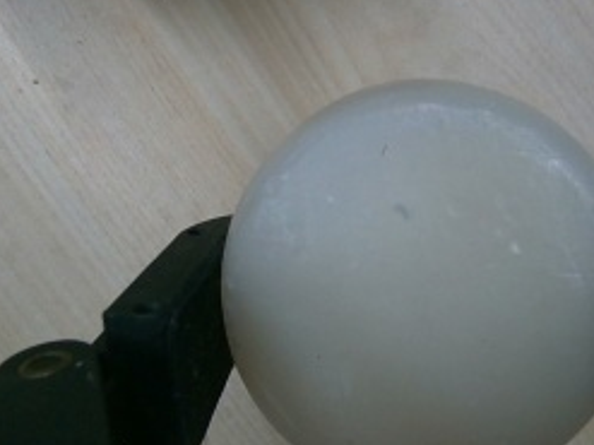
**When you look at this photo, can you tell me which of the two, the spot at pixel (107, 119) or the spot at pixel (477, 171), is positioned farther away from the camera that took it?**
spot at pixel (107, 119)

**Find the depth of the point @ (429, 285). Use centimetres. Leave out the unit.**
7.1

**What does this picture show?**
A smooth, pale, round object with a few specks and scuffs is seen close up over a light wood-grain surface, with a black part beside it on the left.

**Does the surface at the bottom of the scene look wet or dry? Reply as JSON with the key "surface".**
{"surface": "dry"}

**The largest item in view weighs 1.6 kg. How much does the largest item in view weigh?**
1.6 kg

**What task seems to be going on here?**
The gripper seems to be reaching for or handling a round, pale object.

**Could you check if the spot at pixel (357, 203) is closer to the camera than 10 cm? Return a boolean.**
true

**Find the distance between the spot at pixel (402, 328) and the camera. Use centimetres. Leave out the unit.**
7.2

